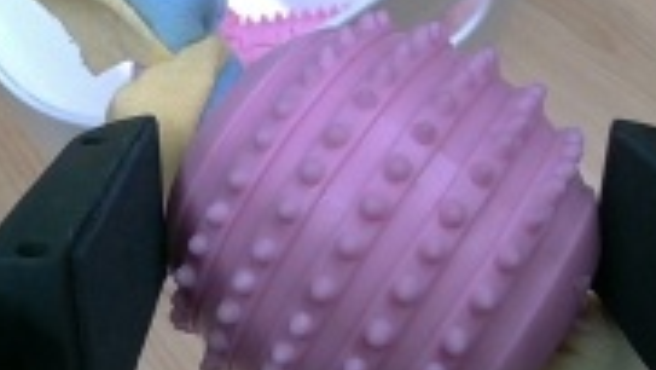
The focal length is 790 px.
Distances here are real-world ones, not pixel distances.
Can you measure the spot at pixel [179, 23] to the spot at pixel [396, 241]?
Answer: approx 5.2 centimeters
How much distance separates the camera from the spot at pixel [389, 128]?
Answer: I'd say 9.0 centimeters.
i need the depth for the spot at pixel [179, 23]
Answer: 11.6 centimeters, roughly.
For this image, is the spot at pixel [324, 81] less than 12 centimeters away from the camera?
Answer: Yep
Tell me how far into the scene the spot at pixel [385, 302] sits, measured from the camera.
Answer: It's about 8.7 centimeters away.
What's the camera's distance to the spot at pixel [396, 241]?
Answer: About 8.7 centimeters from the camera.
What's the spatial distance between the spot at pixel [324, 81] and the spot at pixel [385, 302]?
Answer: ~2.7 centimeters
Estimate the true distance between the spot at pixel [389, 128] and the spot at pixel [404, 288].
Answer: I'd say 1.8 centimeters.
